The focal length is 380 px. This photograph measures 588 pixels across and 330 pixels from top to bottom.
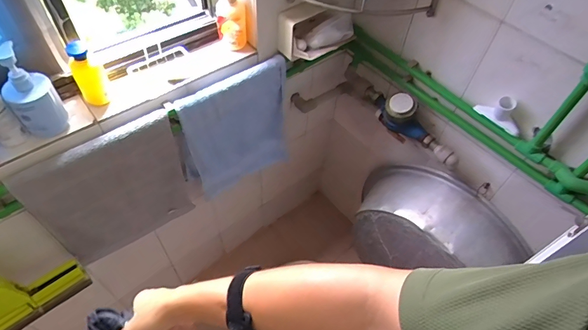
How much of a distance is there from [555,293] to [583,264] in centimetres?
2.8

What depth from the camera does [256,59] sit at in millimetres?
950

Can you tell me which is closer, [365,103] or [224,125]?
[224,125]

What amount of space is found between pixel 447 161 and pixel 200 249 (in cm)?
94.0

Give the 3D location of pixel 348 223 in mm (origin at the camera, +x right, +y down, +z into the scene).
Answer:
(246, 266, 1709)

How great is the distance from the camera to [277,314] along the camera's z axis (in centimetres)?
38.3

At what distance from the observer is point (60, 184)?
74.7 centimetres

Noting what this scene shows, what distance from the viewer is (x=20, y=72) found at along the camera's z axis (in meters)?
0.635

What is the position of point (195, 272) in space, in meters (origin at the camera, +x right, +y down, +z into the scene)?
(-0.384, 0.419, 1.468)

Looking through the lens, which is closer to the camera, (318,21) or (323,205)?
(318,21)

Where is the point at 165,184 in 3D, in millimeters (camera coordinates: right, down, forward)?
(-331, 50, 971)

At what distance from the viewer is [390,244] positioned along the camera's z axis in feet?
3.952

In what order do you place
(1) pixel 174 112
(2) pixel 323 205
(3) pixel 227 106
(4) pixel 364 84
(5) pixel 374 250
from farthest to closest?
(2) pixel 323 205, (5) pixel 374 250, (4) pixel 364 84, (3) pixel 227 106, (1) pixel 174 112

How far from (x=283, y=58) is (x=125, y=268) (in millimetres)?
821

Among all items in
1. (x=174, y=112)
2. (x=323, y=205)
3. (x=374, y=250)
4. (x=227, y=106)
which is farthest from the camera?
(x=323, y=205)

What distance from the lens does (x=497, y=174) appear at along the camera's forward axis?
0.946 metres

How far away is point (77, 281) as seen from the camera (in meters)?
0.875

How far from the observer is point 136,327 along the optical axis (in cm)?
46.5

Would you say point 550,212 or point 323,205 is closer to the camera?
point 550,212

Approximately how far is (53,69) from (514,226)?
1.122m

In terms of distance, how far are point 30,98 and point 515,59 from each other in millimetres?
948

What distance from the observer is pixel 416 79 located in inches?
38.21

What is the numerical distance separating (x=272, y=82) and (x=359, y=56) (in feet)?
1.009
